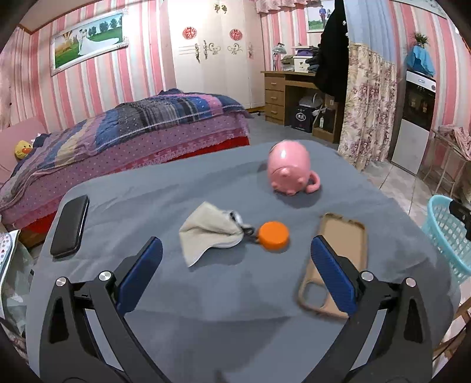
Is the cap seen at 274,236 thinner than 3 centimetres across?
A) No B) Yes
A) No
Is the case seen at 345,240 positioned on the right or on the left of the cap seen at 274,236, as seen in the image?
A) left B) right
B) right
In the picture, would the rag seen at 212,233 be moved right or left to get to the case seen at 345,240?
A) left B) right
B) right
